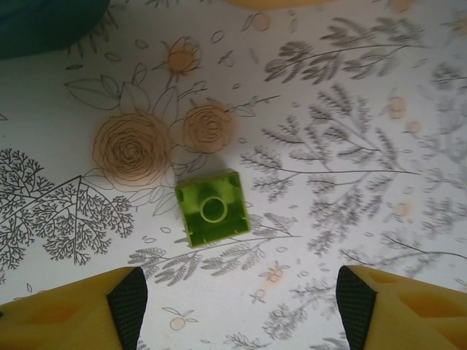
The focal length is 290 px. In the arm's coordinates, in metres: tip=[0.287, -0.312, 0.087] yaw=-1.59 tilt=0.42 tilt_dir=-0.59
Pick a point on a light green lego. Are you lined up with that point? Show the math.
Light green lego: at (211, 208)
Going straight down, the gripper lands at: (217, 235)
Gap right in the picture ≈ -0.002 m
Gap up in the picture ≈ 0.013 m
Picture right, in the arm's axes = (cos(yaw), sin(yaw)) = (cos(-1.59), sin(-1.59)) = (-0.019, -1.000)
Picture up, in the arm's axes = (-sin(yaw), cos(yaw)) = (1.000, -0.019)
Move = gap right × picture right + gap up × picture up = -0.002 × (-0.019, -1.000) + 0.013 × (1.000, -0.019) = (0.013, 0.002) m
New position = tip + move = (0.287, -0.312) + (0.013, 0.002) = (0.300, -0.310) m
Length of the move = √(0.013² + 0.002²) = 0.013 m
Lined up (within 0.02 m)? 0.013 < 0.02, so yes
